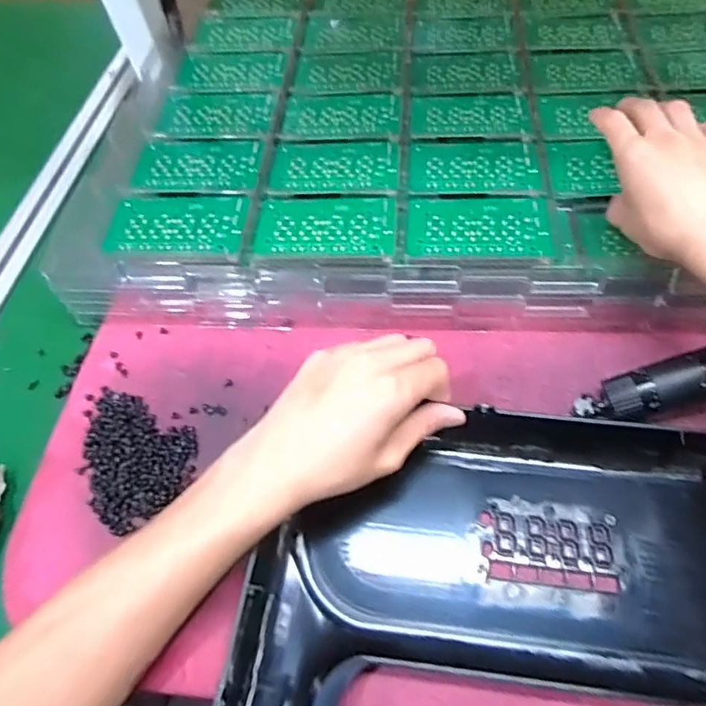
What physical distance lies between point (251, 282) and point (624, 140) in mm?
284

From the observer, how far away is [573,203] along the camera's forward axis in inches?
16.75

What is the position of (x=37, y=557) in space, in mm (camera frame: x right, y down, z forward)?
(-195, 126, 380)

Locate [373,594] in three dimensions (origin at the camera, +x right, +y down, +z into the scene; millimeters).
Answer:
(15, 143, 346)

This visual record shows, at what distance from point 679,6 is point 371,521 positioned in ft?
2.014

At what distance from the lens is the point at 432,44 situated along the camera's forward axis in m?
0.542

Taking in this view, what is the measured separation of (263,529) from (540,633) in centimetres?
16.9

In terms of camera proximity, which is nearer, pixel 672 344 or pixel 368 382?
pixel 368 382

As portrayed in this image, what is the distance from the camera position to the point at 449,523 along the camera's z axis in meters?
0.361

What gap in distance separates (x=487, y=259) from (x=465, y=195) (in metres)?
0.069

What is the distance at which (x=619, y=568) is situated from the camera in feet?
1.096

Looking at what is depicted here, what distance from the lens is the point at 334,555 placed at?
0.357 m

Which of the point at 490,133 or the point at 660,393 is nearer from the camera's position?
the point at 660,393

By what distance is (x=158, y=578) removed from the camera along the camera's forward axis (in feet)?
0.996

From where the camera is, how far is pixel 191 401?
42.3cm

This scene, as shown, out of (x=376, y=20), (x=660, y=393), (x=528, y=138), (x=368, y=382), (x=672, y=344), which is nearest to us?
(x=368, y=382)

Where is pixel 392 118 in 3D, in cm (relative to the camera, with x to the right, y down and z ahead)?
(3.9, -21.5, 48.7)

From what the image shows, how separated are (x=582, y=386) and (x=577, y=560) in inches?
4.73

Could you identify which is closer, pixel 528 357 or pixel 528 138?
pixel 528 357

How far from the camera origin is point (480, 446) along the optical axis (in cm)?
38.0

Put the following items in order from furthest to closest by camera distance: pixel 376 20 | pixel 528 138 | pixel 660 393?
pixel 376 20 > pixel 528 138 > pixel 660 393

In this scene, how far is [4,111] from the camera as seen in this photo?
1148mm

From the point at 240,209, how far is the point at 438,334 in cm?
18.6
